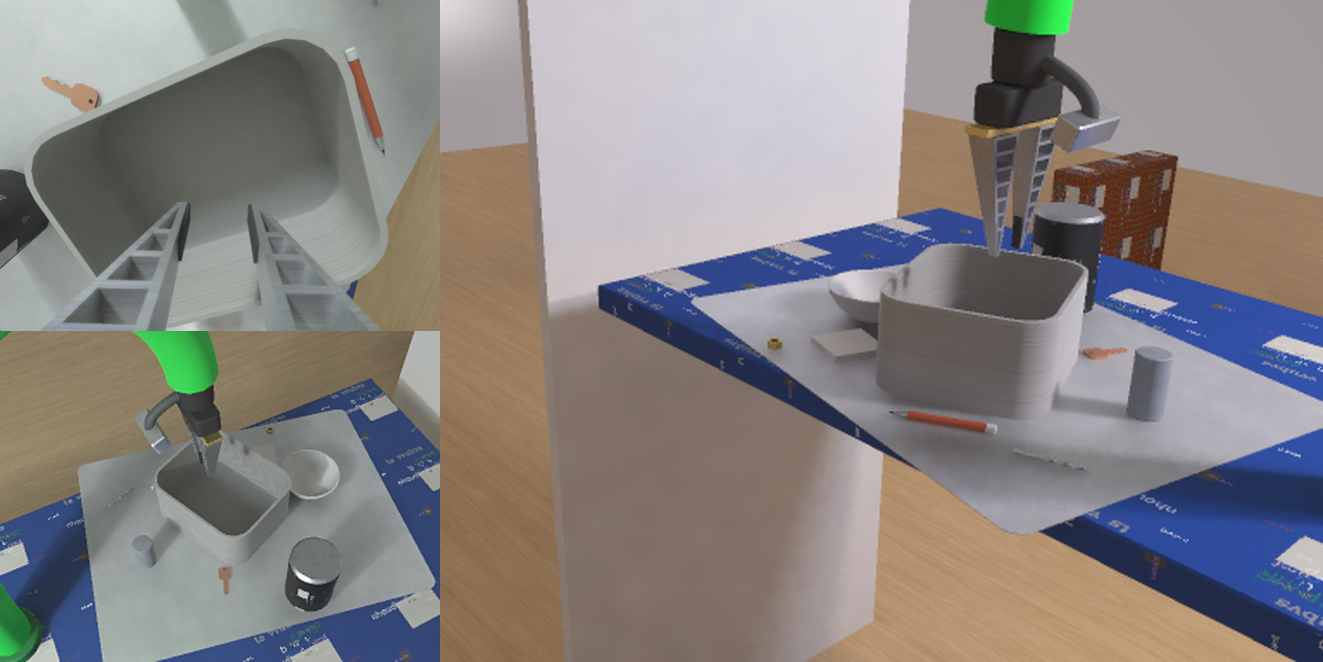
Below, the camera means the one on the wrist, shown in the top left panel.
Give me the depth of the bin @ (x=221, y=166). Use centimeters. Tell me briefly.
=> The bin @ (x=221, y=166) is at a depth of 24.2 cm.
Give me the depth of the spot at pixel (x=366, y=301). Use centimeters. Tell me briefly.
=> The spot at pixel (x=366, y=301) is at a depth of 130.4 cm.
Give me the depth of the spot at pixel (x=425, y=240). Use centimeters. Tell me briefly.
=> The spot at pixel (x=425, y=240) is at a depth of 116.4 cm.
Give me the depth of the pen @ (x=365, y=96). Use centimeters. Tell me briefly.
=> The pen @ (x=365, y=96) is at a depth of 21.0 cm.
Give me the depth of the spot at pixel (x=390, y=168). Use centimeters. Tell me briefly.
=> The spot at pixel (x=390, y=168) is at a depth of 23.7 cm.
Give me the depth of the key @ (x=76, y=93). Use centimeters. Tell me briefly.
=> The key @ (x=76, y=93) is at a depth of 22.6 cm.
